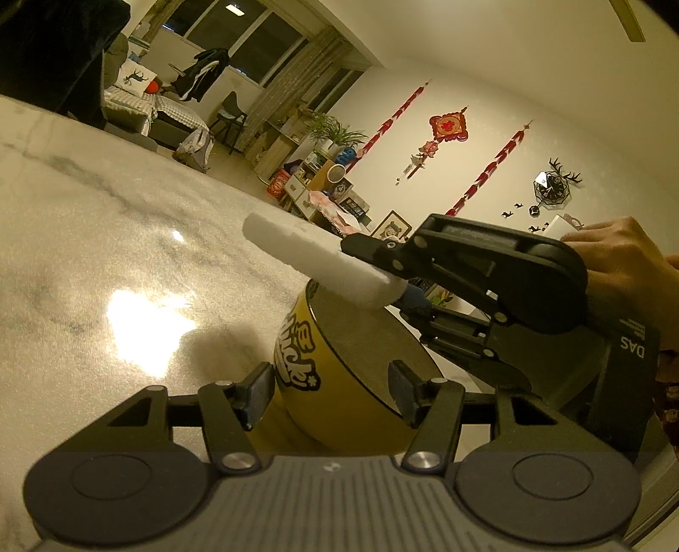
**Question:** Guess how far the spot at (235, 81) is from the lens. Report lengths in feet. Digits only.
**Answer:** 13.2

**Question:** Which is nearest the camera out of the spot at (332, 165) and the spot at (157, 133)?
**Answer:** spot at (157, 133)

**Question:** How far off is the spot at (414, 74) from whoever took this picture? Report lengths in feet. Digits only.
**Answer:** 10.9

